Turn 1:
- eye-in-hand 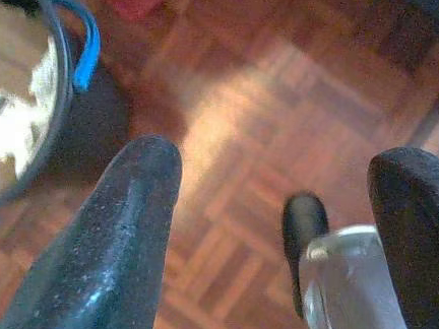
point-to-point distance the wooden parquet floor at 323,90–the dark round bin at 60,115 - 40.9 cm
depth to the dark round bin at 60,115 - 39.7 cm
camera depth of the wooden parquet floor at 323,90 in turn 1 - 64.4 cm
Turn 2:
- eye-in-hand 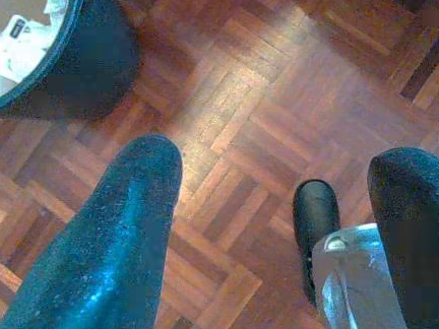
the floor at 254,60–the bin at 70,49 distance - 32.2 cm
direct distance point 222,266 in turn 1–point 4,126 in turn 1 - 37.5 cm
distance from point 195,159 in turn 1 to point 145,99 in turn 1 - 13.0 cm
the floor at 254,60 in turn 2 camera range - 66.9 cm
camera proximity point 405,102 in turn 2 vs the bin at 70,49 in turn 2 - The bin at 70,49 in turn 2
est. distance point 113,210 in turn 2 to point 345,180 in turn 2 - 62.0 cm
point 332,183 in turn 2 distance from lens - 65.2 cm
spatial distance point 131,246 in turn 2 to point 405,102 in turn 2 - 65.8 cm
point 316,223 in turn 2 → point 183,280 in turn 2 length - 23.7 cm
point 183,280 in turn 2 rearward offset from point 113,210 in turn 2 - 61.6 cm
